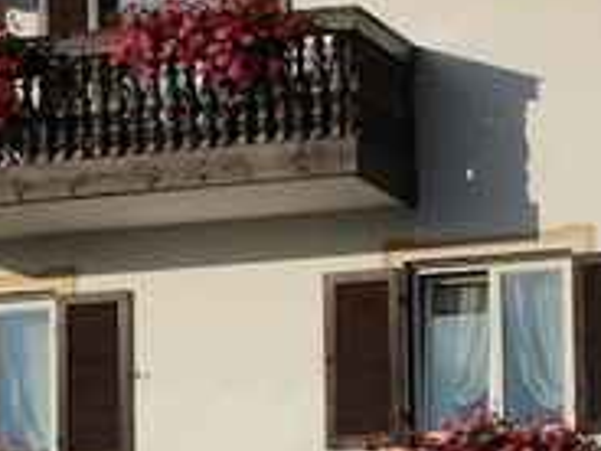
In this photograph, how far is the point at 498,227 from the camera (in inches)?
1068

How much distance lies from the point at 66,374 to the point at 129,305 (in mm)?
500

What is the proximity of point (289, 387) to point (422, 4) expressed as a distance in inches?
85.2

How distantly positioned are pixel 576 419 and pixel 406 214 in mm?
1483

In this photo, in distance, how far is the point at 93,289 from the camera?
91.6 feet

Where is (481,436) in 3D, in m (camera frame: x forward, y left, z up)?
(26.69, -0.94, -1.09)

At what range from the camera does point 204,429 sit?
90.5 feet

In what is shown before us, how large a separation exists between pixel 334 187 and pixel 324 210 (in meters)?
0.67

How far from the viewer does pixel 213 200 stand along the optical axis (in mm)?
27126

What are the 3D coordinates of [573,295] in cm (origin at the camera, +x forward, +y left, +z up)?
(2684, -142, -37)

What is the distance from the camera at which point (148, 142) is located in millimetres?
26814

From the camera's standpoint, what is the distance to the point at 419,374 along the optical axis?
27188 millimetres

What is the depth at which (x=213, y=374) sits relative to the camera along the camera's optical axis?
90.7ft

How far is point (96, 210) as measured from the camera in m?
27.3

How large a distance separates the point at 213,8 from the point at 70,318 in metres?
2.16

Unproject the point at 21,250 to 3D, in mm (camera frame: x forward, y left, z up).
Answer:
(28130, 1524, -134)

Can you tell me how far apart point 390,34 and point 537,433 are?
2268mm

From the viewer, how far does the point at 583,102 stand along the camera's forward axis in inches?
1069
